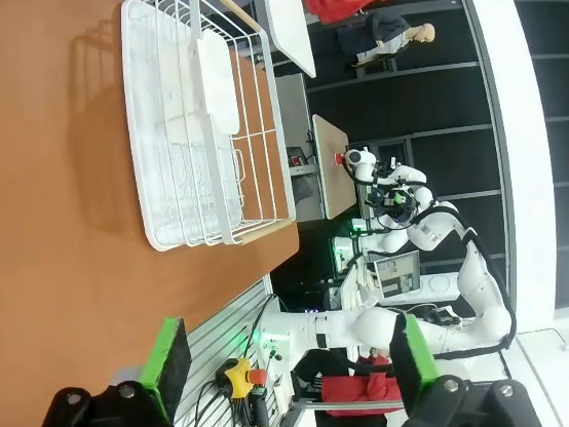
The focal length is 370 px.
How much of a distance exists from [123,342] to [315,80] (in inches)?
202.27

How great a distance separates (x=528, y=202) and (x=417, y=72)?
89.54 inches

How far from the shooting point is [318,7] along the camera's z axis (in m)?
2.110

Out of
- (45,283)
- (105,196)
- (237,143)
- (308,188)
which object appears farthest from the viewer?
(308,188)

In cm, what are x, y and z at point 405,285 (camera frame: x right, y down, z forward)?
(104.4, 62.3, 306.4)

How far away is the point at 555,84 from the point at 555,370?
140.67 inches

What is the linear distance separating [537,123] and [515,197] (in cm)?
101.3

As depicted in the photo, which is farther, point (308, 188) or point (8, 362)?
point (308, 188)

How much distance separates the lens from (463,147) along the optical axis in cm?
453.6

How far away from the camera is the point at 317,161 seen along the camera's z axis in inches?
80.30

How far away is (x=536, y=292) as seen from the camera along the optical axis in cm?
398.9

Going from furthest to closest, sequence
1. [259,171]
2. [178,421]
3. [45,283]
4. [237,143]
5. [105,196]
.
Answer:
[259,171] > [237,143] > [178,421] > [105,196] > [45,283]

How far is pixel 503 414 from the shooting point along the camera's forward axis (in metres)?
0.081

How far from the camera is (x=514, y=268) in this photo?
4.213 metres

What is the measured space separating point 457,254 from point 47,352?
5184 millimetres

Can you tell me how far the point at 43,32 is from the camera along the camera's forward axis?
0.357 metres

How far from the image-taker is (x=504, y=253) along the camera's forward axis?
4.475m

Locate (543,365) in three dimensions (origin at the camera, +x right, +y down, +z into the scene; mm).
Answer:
(2945, 1710, 3236)

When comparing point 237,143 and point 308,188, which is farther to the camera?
point 308,188

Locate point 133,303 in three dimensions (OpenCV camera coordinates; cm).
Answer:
(-21.0, 12.4, 47.7)

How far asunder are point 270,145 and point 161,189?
1.876 feet

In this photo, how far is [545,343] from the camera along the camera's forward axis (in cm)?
361.1

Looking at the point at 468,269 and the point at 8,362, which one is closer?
the point at 8,362
